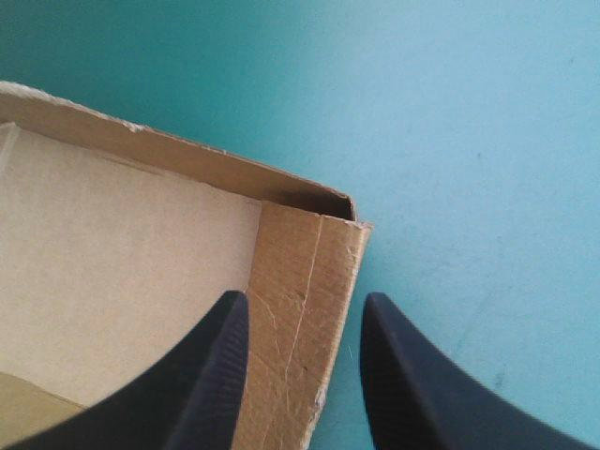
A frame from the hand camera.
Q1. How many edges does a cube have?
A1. Twelve edges

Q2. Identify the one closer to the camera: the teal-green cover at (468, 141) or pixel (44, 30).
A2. teal-green cover at (468, 141)

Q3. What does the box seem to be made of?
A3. It seems to be made of cardboard.

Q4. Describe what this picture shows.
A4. An open box sits on a plain flat surface, with two dark gripper fingers on either side of one of its walls.

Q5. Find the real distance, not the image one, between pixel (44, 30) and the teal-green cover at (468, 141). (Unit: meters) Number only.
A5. 0.342

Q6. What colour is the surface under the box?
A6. The surface is teal blue.

